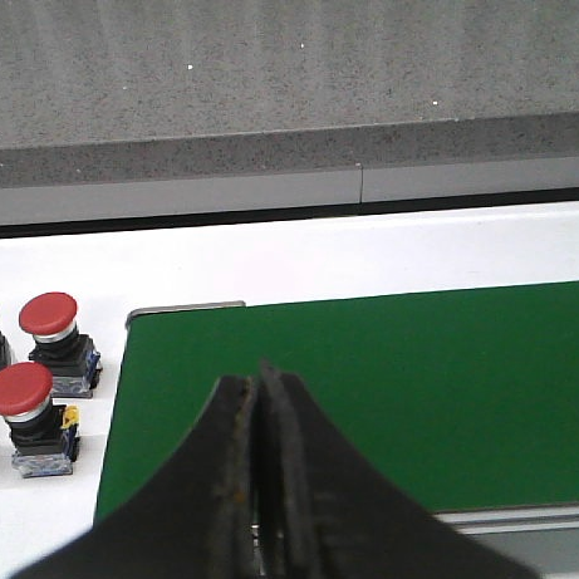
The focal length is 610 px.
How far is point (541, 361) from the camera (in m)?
0.353
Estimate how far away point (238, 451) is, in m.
0.084
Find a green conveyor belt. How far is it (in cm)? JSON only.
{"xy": [503, 396], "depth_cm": 33.7}
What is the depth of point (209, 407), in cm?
9.9
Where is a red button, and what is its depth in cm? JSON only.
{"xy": [48, 313], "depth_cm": 40.6}
